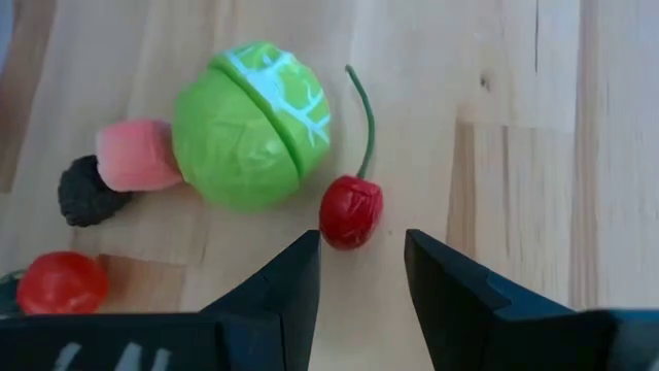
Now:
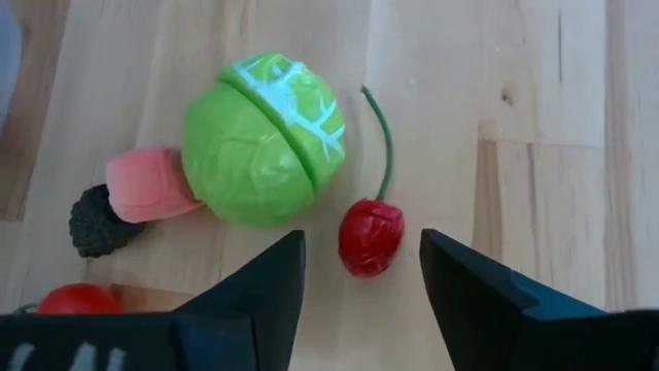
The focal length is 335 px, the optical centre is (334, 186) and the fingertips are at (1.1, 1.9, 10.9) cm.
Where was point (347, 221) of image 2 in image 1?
[328, 196]
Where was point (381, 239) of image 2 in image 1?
[360, 213]
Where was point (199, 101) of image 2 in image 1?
[189, 87]
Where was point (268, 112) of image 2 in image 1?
[256, 99]
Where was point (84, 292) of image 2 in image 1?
[73, 261]
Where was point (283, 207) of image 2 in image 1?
[269, 192]
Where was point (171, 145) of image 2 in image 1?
[160, 120]
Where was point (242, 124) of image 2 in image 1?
[231, 109]
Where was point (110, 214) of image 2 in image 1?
[98, 183]
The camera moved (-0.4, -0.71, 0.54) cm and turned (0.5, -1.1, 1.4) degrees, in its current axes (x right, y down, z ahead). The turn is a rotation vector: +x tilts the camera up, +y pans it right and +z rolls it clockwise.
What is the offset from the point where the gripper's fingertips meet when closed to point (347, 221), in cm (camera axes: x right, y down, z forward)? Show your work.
Match in image 1: (328, 196)
Lens distortion: small
With the camera's turn undone = (328, 196) rotated by (-0.5, 1.1, -1.4) degrees = (335, 199)
Parallax in y = 199 - 221 = -22 px
Pixels from centre = 199 - 186 = 13 px
Depth = (focal length × move down - pixels from centre × move ahead) / parallax = (335 × (-0.71) - 13 × 0.54) / (-22) = (-237.85 - 7.02) / (-22) = -244.87 / (-22) = 11.1 cm
Right of the camera = (x - centre x) × depth / focal length = (347 - 334) × 11.1 / 335 = 0.4 cm
Down from the camera = (y - centre y) × depth / focal length = (221 - 186) × 11.1 / 335 = 1.2 cm
From the fingertips = (right, down, depth) - fingertips = (0.4, 1.2, 11.1) - (1.1, 1.9, 10.9) = (-0.7, -0.7, 0.2) cm
If I closed now, would that point be between the fingertips? yes
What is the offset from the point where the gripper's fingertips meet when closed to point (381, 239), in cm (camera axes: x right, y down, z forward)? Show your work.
Match in image 1: (360, 213)
Lens distortion: small
With the camera's turn undone = (360, 213) rotated by (-0.5, 1.1, -1.4) degrees = (367, 215)
Parallax in y = 215 - 239 = -24 px
Pixels from centre = 215 - 186 = 29 px
Depth = (focal length × move down - pixels from centre × move ahead) / parallax = (335 × (-0.71) - 29 × 0.54) / (-24) = (-237.85 - 15.66) / (-24) = -253.51 / (-24) = 10.6 cm
Right of the camera = (x - centre x) × depth / focal length = (381 - 334) × 10.6 / 335 = 1.5 cm
Down from the camera = (y - centre y) × depth / focal length = (239 - 186) × 10.6 / 335 = 1.7 cm
From the fingertips = (right, down, depth) - fingertips = (1.5, 1.7, 10.6) - (1.1, 1.9, 10.9) = (0.4, -0.2, -0.3) cm
If I closed now, would that point be between the fingertips? yes
